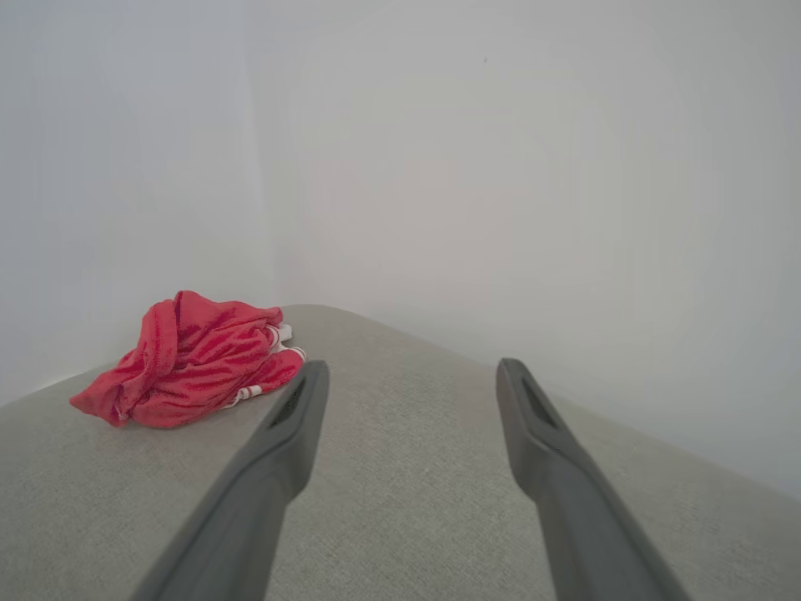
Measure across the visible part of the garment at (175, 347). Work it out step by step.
Real size ≈ 11.0 cm
Opposite edges: (158, 303), (202, 417)
Size in pixels = √((202 - 158)² + (417 - 303)²) = 122 px
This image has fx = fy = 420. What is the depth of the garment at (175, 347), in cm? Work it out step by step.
Distance = focal length · real size / size in pixels = 420 · 11.0 / 122 = 37.9 cm
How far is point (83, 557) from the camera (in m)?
0.271
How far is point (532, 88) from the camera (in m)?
0.494
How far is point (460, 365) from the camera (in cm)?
48.7
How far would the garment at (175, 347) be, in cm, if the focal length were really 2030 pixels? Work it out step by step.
Distance = focal length · real size / size in pixels = 2030 · 11.0 / 122 = 183.0 cm
